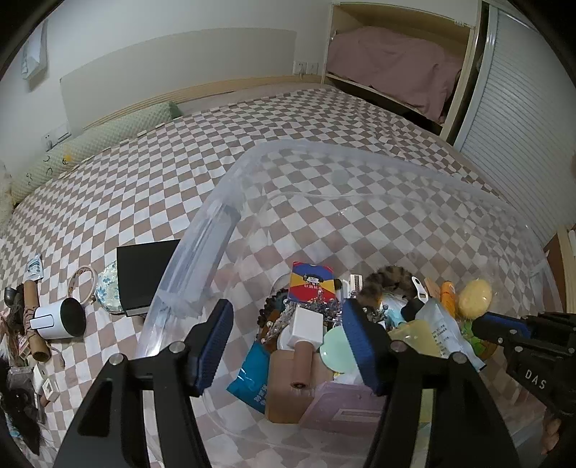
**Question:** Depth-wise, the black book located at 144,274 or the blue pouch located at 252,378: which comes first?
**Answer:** The blue pouch

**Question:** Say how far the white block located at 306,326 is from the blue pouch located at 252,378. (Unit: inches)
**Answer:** ~2.9 inches

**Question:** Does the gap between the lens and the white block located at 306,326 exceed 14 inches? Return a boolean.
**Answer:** False

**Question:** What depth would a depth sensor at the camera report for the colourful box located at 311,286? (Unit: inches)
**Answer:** ~10.7 inches

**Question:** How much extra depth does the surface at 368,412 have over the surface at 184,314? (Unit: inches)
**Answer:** ~1.1 inches

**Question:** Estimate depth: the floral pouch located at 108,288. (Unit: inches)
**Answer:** ~10.7 inches

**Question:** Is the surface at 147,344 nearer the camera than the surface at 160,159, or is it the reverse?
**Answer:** The surface at 147,344

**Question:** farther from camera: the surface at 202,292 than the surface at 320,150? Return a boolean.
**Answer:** False

